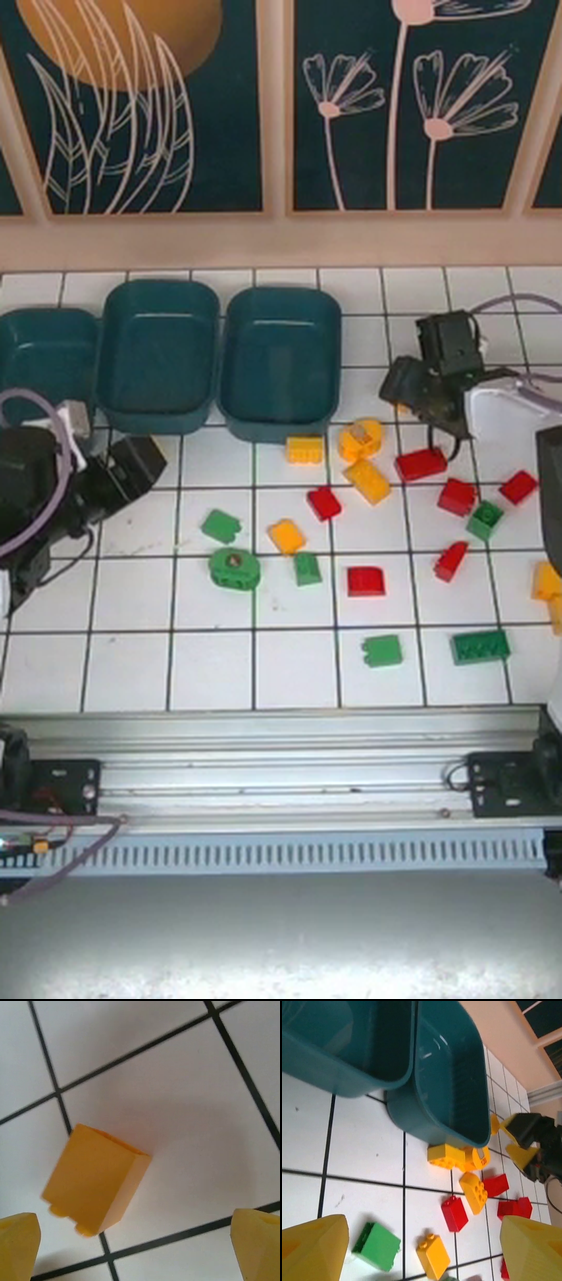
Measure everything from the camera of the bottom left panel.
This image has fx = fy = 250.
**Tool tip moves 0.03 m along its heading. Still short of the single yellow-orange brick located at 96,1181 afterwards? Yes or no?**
no

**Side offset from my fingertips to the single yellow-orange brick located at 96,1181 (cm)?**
left by 1.6

